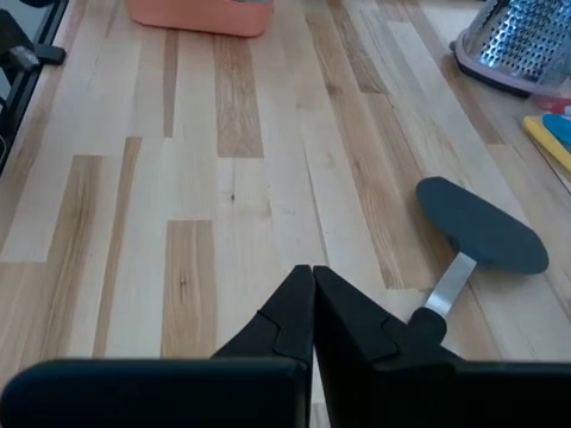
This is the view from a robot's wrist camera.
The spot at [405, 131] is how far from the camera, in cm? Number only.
45.0
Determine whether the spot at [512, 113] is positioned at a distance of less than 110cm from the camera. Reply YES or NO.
YES
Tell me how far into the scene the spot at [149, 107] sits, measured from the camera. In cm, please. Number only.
40.4
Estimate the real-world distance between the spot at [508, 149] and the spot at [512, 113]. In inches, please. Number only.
3.1
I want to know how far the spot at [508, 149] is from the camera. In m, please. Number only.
0.461
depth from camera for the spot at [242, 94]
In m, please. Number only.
0.442
